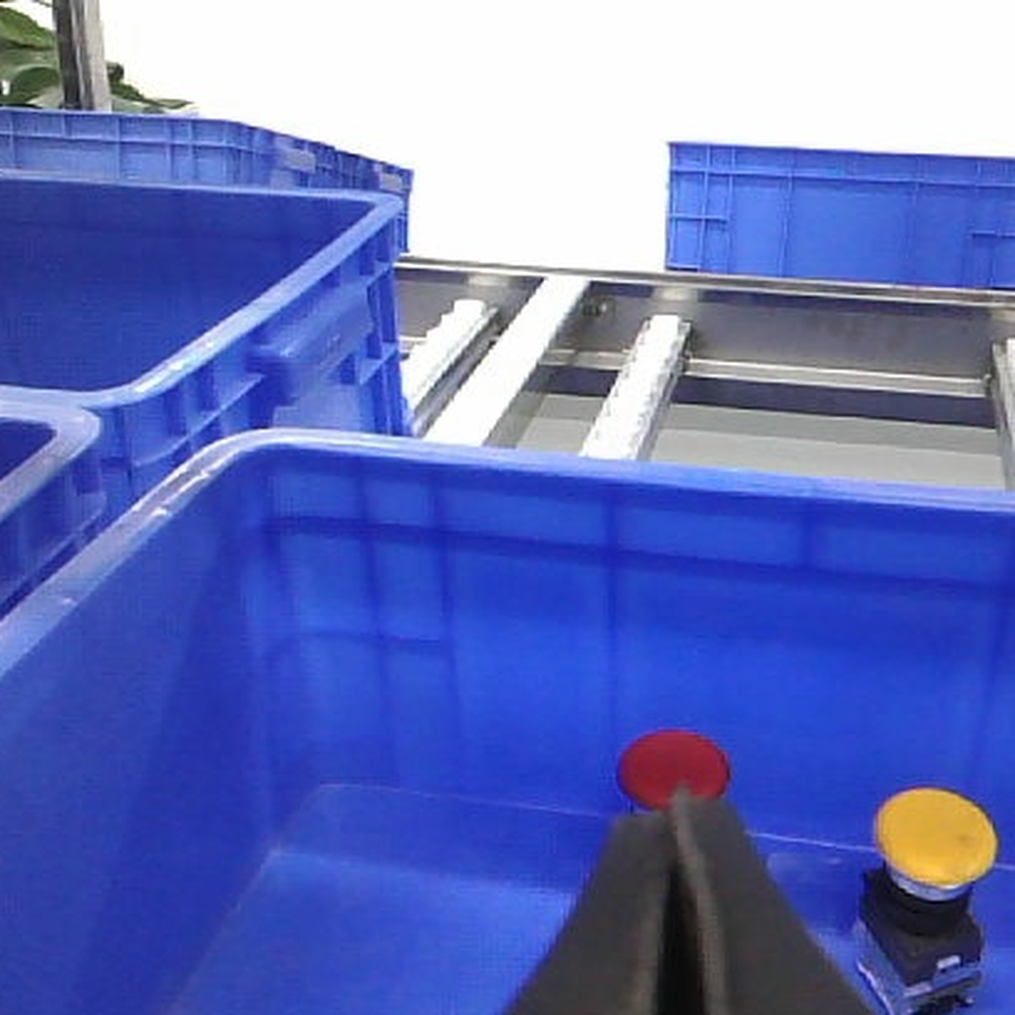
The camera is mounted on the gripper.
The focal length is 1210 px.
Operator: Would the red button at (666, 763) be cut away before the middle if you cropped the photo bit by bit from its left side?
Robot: No.
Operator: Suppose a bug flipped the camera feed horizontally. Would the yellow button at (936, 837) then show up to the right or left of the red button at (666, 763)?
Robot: Left.
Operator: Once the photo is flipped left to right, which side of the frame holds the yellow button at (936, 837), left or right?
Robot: Left.
